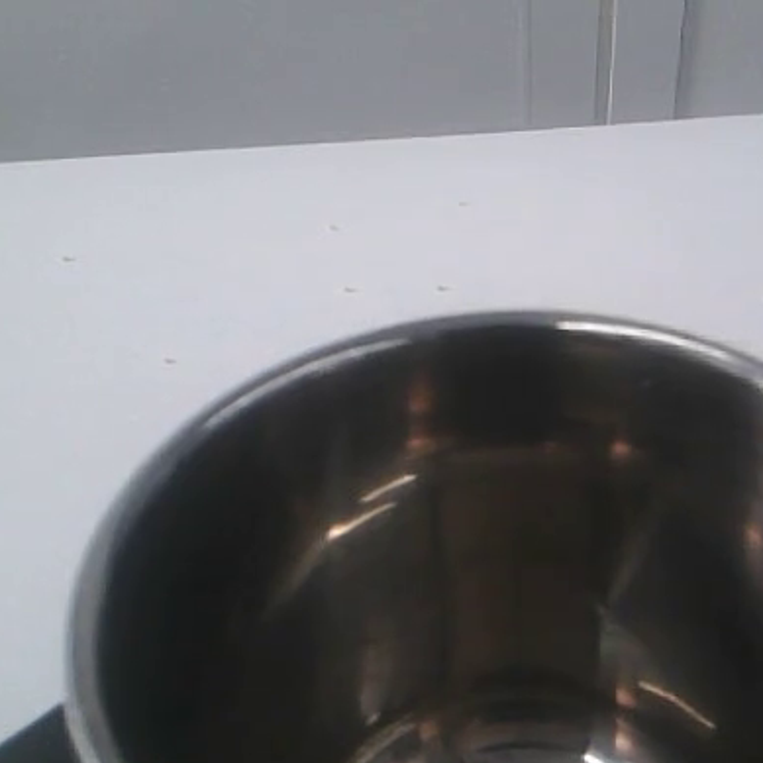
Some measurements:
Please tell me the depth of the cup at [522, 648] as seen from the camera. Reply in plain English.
The camera is 13 cm from the cup at [522, 648].
